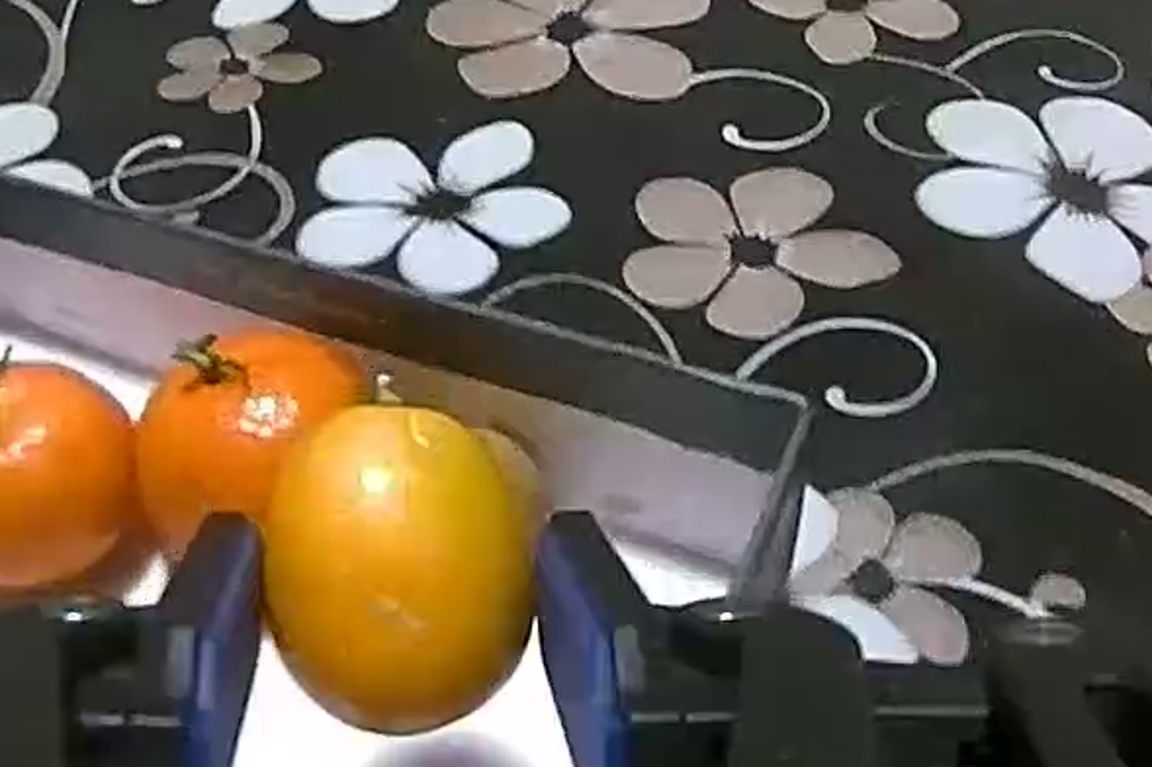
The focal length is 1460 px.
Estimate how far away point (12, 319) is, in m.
0.295
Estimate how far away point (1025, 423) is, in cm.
25.1
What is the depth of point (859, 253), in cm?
29.2
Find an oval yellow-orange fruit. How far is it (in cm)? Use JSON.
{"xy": [392, 521], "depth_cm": 14.0}
